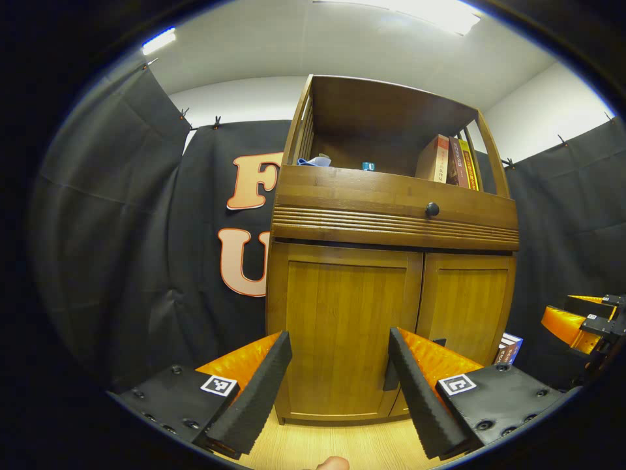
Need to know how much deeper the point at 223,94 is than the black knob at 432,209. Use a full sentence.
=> The additional distance from the camera to the point at 223,94, beyond the black knob at 432,209, is 78.3 centimeters.
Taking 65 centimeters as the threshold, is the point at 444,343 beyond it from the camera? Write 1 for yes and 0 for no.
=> 0
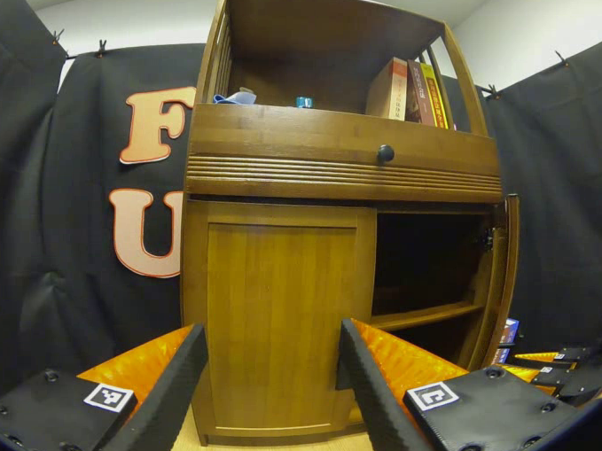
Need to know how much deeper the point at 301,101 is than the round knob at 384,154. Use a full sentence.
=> The additional distance from the camera to the point at 301,101, beyond the round knob at 384,154, is 22.7 centimeters.
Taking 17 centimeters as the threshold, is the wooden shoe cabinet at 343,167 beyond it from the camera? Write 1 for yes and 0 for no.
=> 1
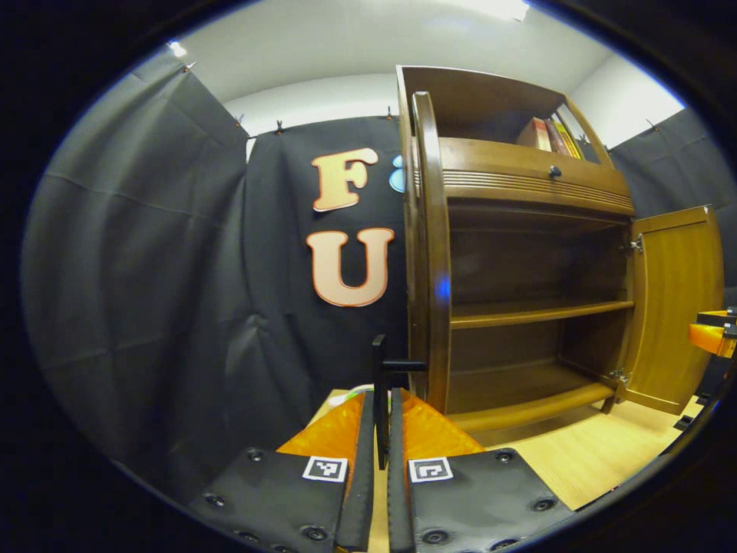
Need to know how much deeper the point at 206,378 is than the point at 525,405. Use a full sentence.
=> The additional distance from the camera to the point at 206,378, beyond the point at 525,405, is 12.2 centimeters.
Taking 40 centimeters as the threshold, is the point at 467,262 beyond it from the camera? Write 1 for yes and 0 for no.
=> 1
